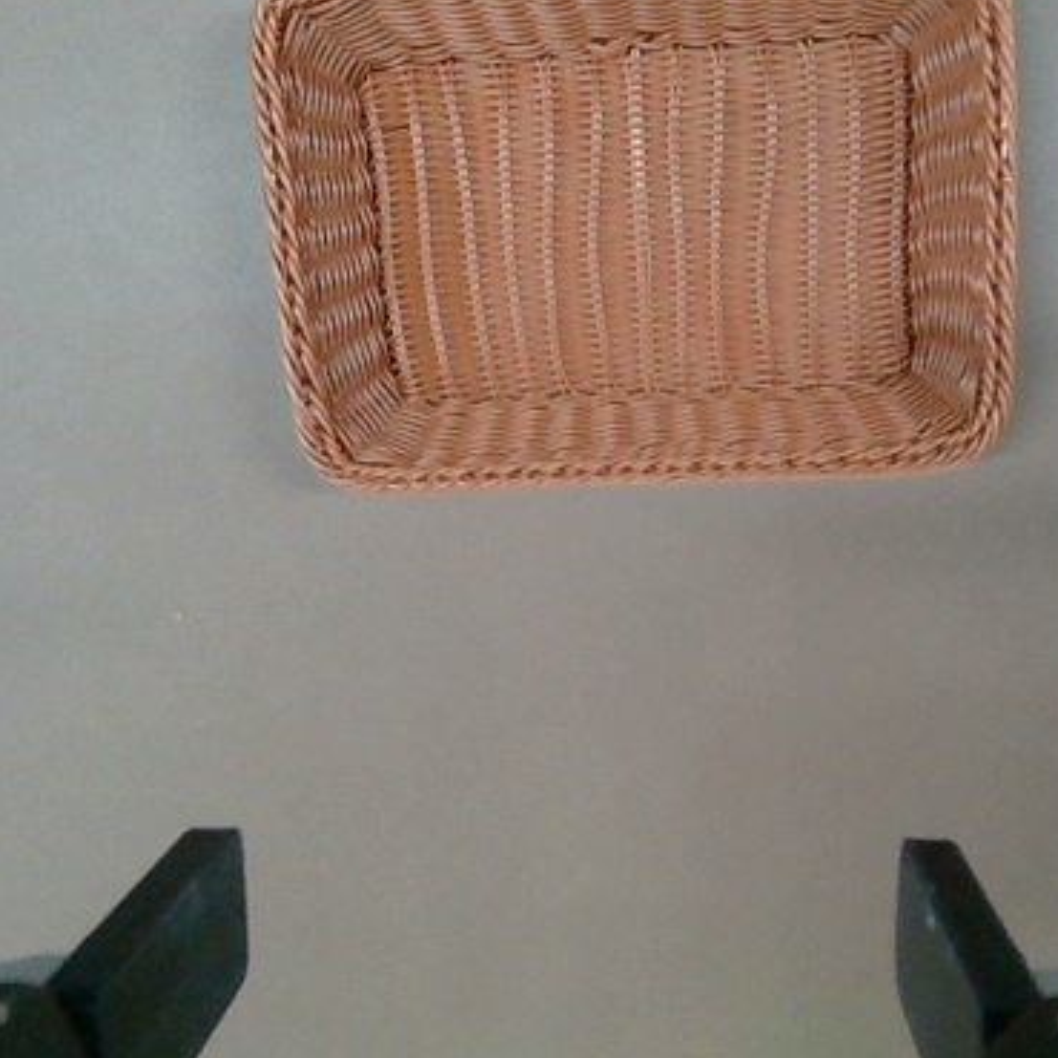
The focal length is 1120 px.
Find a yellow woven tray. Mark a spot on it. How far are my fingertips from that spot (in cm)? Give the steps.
Where the fingertips would meet: pixel (575, 899), depth: about 16.4 cm
Yellow woven tray: pixel (626, 210), depth: about 57.2 cm
Forward = object depth - fingertip depth = 57.2 - 16.4 = 40.8 cm
Right of the fingertips: about 0.0 cm
Down from the fingertips: about -20.1 cm
Distance = sqrt(forward^2 + right^2 + down^2) = sqrt(40.8^2 + 0.0^2 + (-20.1)^2) = 45.5 cm
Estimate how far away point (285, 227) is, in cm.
52.1
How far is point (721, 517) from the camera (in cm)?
60.7
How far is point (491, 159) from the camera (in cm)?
56.8
